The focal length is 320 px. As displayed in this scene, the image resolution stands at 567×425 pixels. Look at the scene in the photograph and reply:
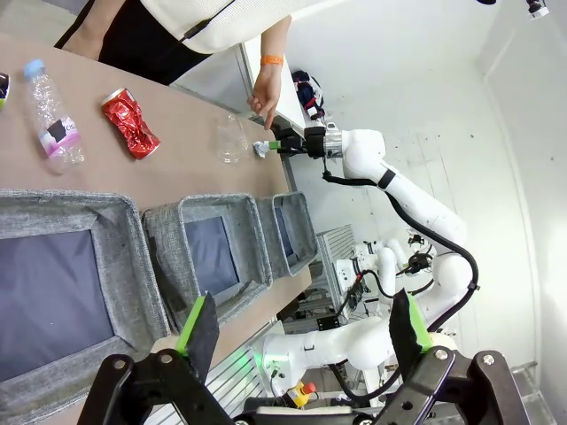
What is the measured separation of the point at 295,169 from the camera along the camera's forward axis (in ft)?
12.807

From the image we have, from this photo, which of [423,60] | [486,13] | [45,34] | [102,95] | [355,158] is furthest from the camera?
[423,60]

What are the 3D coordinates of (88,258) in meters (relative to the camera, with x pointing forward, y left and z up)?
(0.382, 0.275, -0.057)

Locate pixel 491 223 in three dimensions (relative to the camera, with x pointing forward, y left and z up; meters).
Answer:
(3.203, -2.360, -0.068)

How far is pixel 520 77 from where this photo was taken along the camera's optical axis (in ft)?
6.944

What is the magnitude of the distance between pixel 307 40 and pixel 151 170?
2.252 metres

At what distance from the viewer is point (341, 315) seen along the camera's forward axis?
6.676 feet

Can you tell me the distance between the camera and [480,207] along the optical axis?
10.628 ft

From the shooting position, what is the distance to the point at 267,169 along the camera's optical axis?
1.058 meters

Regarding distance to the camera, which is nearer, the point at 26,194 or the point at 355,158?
the point at 26,194

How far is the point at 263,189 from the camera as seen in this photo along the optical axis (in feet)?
3.242

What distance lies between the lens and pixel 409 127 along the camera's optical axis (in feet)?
11.308

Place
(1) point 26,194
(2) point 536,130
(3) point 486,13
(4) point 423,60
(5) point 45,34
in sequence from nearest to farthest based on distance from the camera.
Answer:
(1) point 26,194
(5) point 45,34
(3) point 486,13
(2) point 536,130
(4) point 423,60

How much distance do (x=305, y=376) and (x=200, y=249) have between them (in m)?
2.705

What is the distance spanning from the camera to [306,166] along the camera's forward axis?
12.642ft

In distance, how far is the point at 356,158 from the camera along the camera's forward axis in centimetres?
85.6

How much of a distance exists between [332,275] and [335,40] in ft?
6.182

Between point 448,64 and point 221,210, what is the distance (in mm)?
3553

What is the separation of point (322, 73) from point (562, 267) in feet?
10.015

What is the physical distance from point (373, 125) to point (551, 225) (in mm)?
2293

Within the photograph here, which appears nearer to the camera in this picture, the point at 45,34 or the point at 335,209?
the point at 45,34

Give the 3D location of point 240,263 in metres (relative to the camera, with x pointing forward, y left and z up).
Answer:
(0.740, 0.109, -0.107)

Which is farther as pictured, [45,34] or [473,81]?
[473,81]
